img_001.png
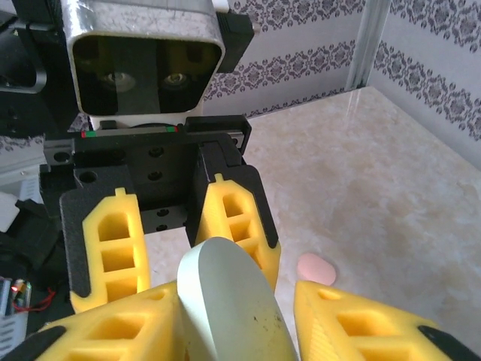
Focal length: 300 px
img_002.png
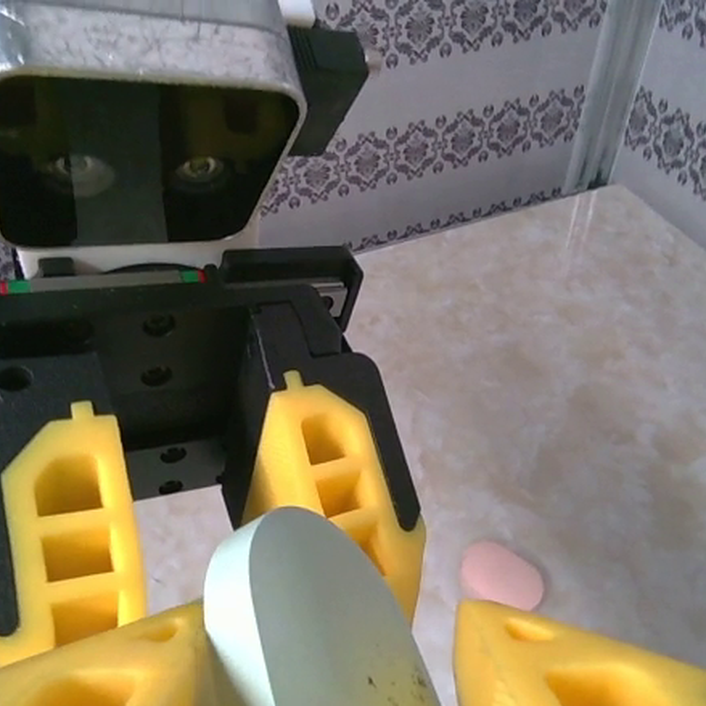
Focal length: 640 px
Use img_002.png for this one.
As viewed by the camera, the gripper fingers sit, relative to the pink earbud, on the left.
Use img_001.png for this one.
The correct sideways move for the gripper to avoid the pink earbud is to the left.
